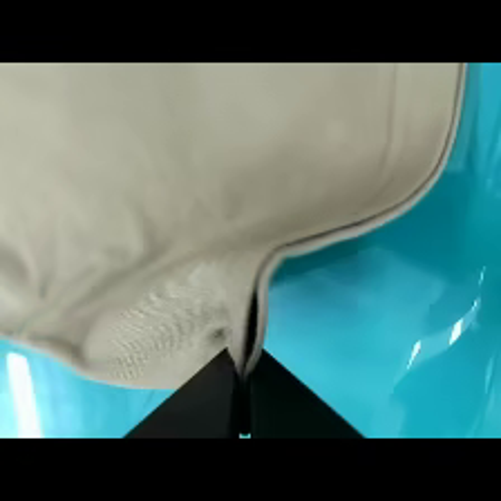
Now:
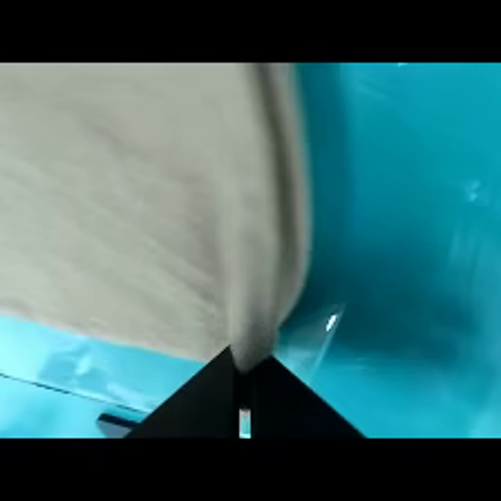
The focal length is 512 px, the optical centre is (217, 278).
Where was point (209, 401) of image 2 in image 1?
on the gripper
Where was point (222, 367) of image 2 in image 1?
on the gripper
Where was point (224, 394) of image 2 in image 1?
on the gripper
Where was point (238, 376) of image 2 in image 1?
on the gripper
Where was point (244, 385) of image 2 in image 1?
on the gripper
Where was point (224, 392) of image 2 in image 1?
on the gripper
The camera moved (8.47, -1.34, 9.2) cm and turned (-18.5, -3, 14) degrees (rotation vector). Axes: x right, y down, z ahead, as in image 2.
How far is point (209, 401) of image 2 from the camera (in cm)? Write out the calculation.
In image 1: it moves with the camera, so can't triangulate
Estimated depth ≈ 12.2 cm
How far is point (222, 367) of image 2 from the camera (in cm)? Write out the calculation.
In image 1: it moves with the camera, so can't triangulate
Estimated depth ≈ 14.3 cm
